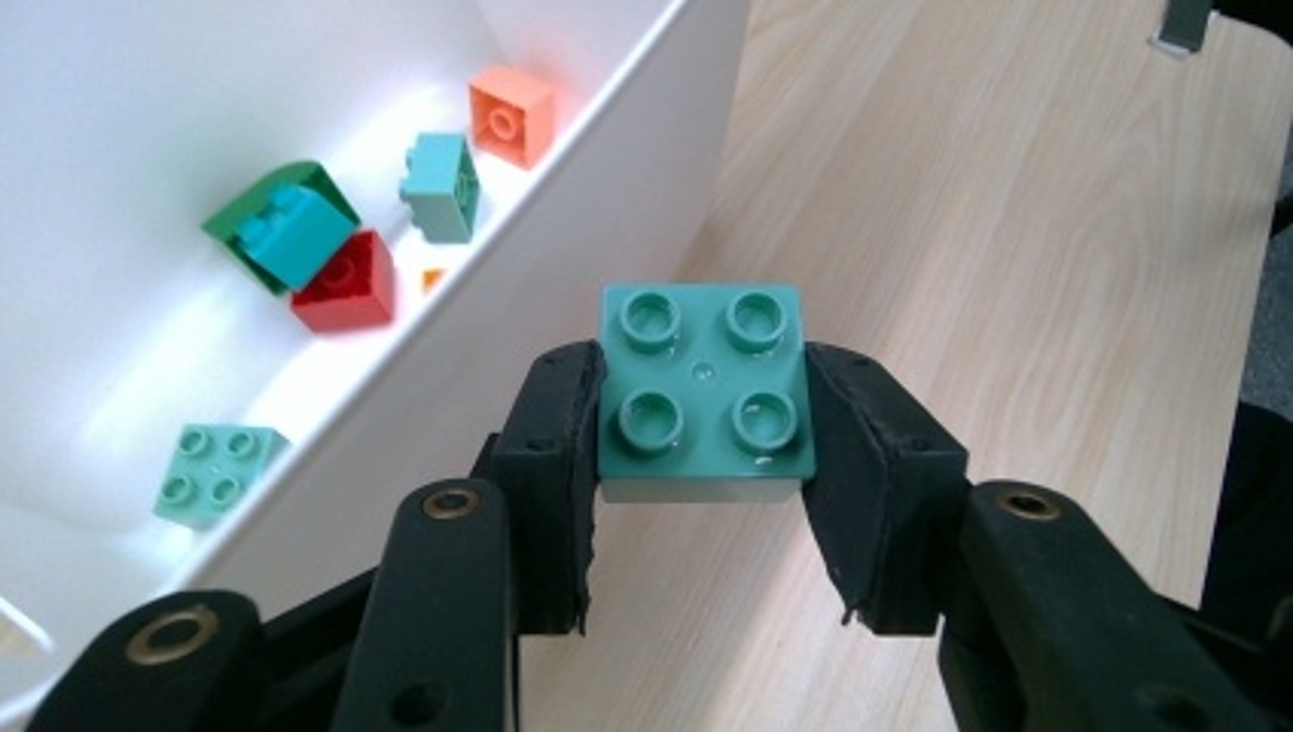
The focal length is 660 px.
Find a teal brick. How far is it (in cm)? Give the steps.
Pixel: (221, 459)
Edge pixels: (201, 525), (237, 428)
Span in the image = sqrt((237 - 201)^2 + (525 - 428)^2) = 103 px
Real span ≈ 3.2 cm
Depth = focal length * real span / span in the image = 660 * 3.2 / 103 = 20.5 cm
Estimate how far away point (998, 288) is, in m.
0.282
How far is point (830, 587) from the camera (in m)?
0.227
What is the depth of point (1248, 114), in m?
0.330
